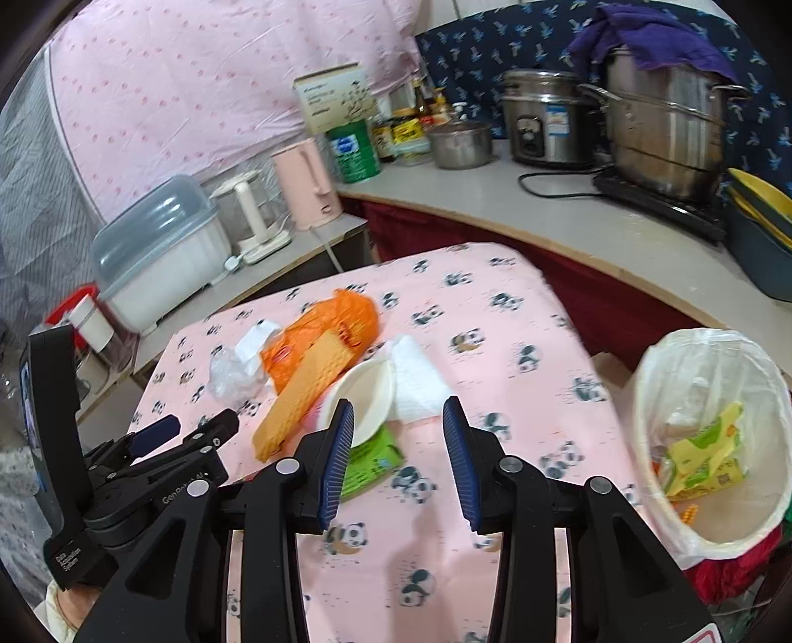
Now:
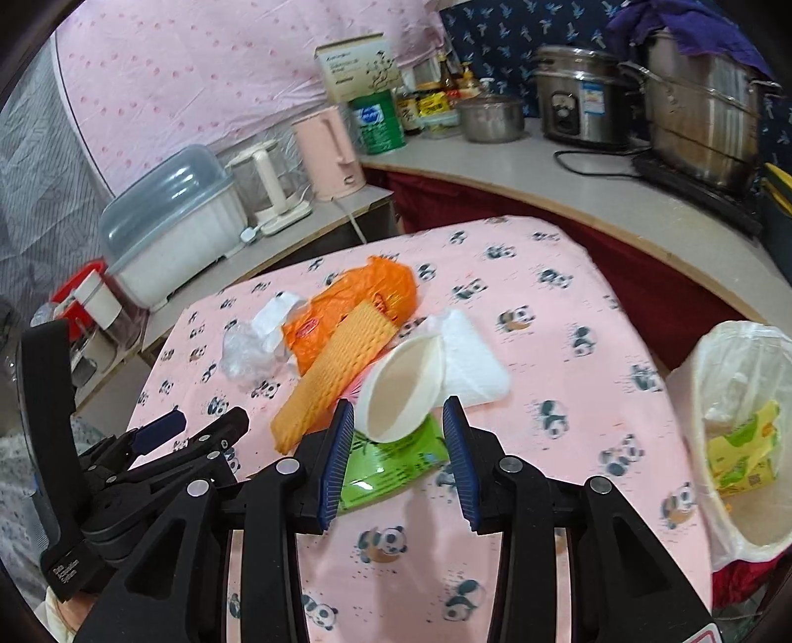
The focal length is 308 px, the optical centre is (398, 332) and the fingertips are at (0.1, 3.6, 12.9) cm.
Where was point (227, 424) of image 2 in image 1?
[218, 424]
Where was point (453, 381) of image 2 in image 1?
[402, 397]
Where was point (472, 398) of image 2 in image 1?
[420, 412]
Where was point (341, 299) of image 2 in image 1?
[310, 329]
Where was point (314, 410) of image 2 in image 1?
[286, 424]
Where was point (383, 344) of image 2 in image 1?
[342, 367]
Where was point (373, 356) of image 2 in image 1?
[333, 378]
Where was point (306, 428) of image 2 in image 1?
[281, 439]
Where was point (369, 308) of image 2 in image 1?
[330, 337]
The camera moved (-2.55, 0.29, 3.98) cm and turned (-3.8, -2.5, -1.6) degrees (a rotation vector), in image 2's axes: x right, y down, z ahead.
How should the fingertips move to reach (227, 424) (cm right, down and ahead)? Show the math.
Same point in image 1: (218, 424)
Lens distortion: too large to triangulate
Depth: about 15.9 cm
Right of the camera: about -10.3 cm
Down from the camera: about 5.5 cm
Offset = (right, down, depth) - fingertips = (-10.3, 5.5, 15.9) - (0.1, 3.6, 12.9) = (-10.4, 1.9, 3.0) cm
Between the fingers? no
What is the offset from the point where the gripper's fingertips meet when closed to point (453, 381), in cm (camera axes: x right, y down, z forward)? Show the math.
Same point in image 1: (402, 397)
Lens distortion: small
Without the rotation = (402, 397) rotated by (3.8, 2.5, 1.6) degrees = (414, 376)
Disparity in x = 414 - 453 = -39 px
Pixels from centre = 414 - 398 = 16 px
Depth = (focal length * move right - pixels from centre * move ahead) / disparity = (308 * (-2.55) - 16 * 3.98) / (-39) = (-785.4 - 63.68) / (-39) = -849.08 / (-39) = 21.8 cm
Right of the camera = (x - centre x) * depth / focal length = (453 - 398) * 21.8 / 308 = 3.9 cm
Down from the camera = (y - centre y) * depth / focal length = (381 - 332) * 21.8 / 308 = 3.5 cm
Offset = (right, down, depth) - fingertips = (3.9, 3.5, 21.8) - (0.1, 3.6, 12.9) = (3.8, -0.1, 8.9) cm
Between the fingers? no
